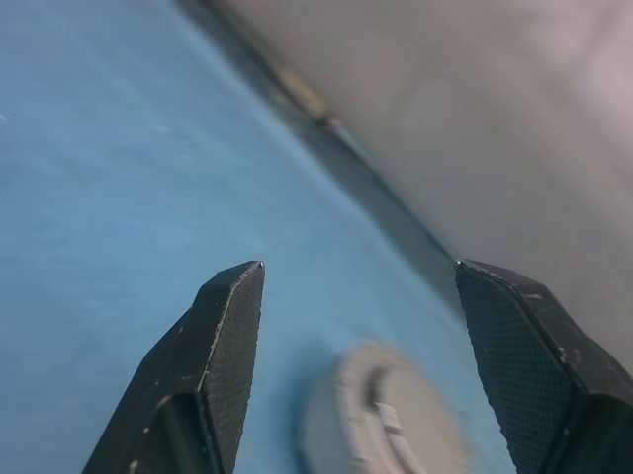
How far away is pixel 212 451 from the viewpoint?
0.065 metres

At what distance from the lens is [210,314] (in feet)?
0.237

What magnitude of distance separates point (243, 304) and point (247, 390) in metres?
0.020

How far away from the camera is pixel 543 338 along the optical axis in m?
0.067

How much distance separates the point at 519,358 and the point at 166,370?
0.064m

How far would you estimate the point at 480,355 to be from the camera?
0.300 feet

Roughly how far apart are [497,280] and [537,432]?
0.029 metres

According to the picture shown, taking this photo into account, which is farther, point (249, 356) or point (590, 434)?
point (249, 356)

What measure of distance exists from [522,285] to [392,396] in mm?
125

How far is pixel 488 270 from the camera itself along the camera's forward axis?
9.0 cm

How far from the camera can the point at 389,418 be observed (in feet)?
0.575

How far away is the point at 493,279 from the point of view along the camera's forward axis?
0.084 meters

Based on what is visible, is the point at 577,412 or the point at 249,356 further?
the point at 249,356

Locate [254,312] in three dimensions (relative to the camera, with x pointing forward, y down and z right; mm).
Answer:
(95, 17, -16)

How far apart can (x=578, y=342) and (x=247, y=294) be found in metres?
0.065

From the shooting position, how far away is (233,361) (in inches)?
2.96

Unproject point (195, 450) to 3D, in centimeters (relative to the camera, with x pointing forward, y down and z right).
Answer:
(6.3, 3.4, -2.0)

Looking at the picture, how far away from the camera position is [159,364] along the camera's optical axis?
0.210 feet

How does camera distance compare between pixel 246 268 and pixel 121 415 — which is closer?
pixel 121 415

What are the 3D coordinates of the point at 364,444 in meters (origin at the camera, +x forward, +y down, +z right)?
(0.162, 0.085, 0.019)
